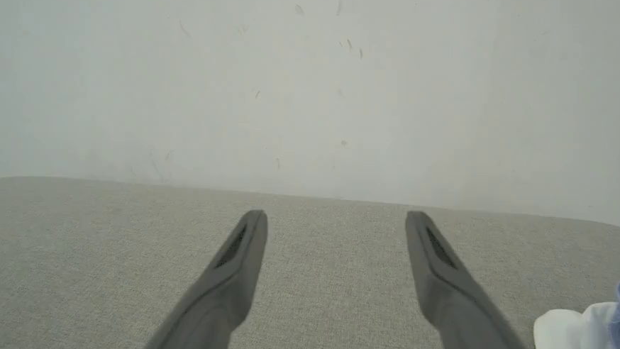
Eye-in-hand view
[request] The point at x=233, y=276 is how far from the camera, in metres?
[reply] 0.083 metres.
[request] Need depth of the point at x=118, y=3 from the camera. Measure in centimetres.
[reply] 63.6 centimetres.
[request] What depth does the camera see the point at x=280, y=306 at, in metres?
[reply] 0.274 metres.
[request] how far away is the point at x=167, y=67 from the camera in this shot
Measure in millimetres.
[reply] 657 millimetres.
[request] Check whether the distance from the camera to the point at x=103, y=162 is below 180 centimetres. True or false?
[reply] True.
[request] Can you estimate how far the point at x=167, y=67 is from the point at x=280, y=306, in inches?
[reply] 21.0 inches.
